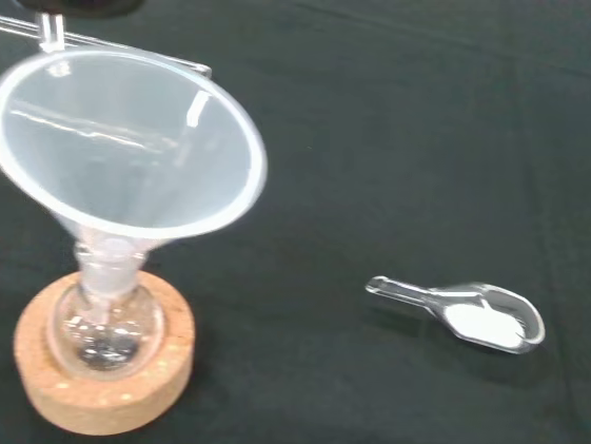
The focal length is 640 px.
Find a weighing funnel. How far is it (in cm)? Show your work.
Position in the image: (473, 315)
Edges: (371, 280), (545, 332)
Apparent size = sqrt((545 - 371)^2 + (332 - 280)^2) = 182 px
Physical size: about 10.6 cm
Depth = focal length * physical size / apparent size = 640 * 10.6 / 182 = 37.3 cm
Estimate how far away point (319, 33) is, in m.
0.563
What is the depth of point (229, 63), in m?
0.505
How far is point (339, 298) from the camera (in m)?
0.381
